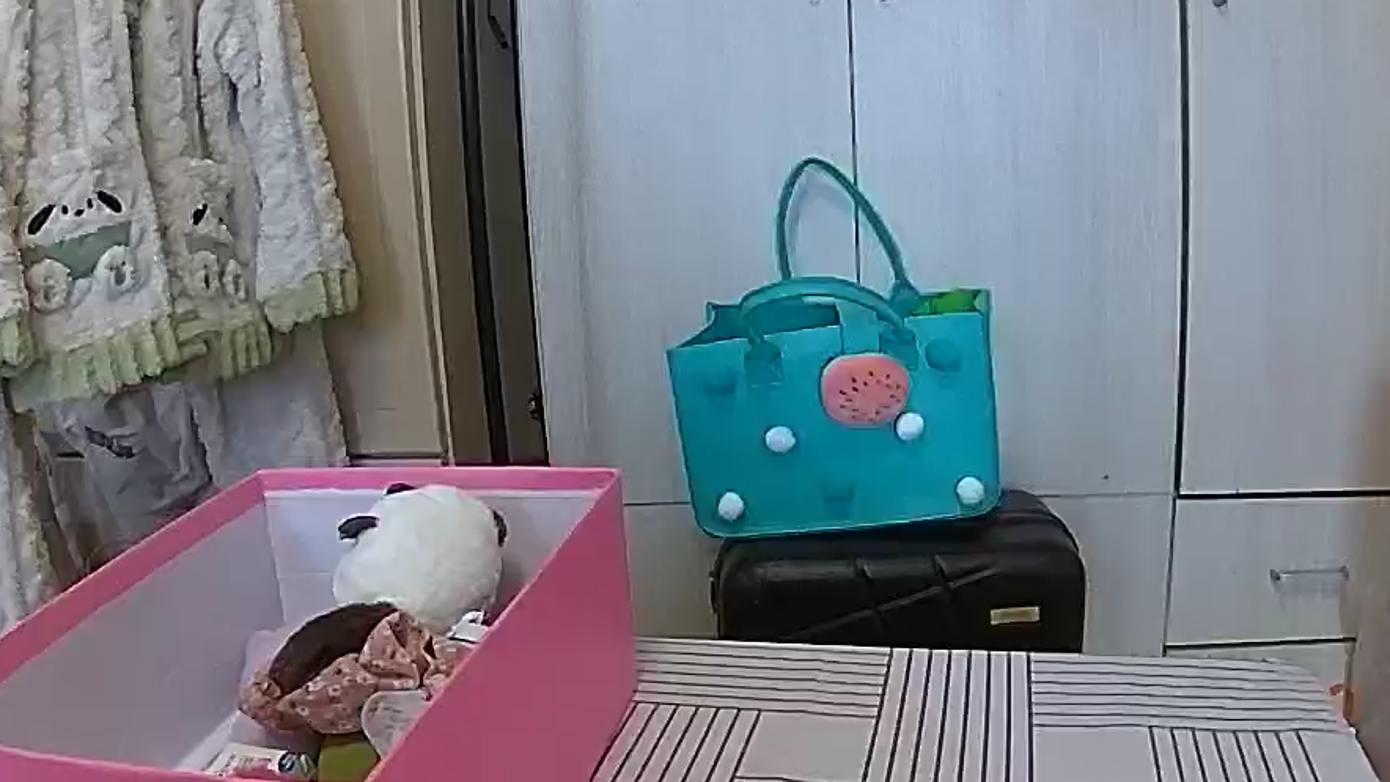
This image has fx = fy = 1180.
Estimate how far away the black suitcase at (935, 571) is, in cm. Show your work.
Physical span: about 35.2 cm
Opposite edges: (711, 571), (1084, 571)
Apparent span = 1084 - 711 = 373 px
Distance = focal length * physical span / apparent span = 1180 * 35.2 / 373 = 111.4 cm
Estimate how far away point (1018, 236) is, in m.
1.19
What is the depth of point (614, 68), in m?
1.13
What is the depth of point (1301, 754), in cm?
49.8
